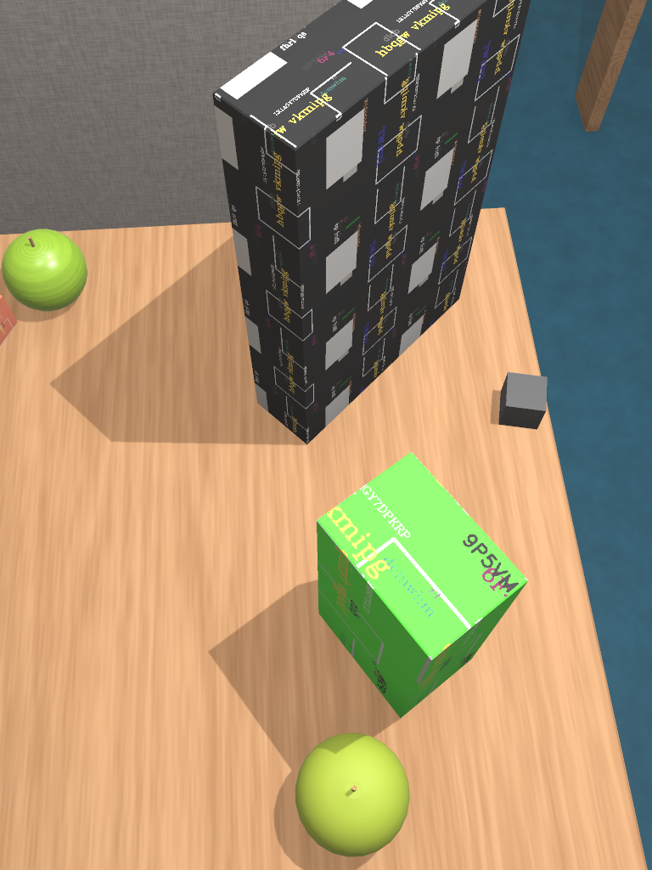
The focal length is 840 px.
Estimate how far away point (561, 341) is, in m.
1.816
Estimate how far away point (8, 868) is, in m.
0.516
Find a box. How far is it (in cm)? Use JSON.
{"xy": [360, 188], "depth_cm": 44.9}
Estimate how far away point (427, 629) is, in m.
0.401
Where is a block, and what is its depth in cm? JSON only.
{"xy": [523, 400], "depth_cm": 63.0}
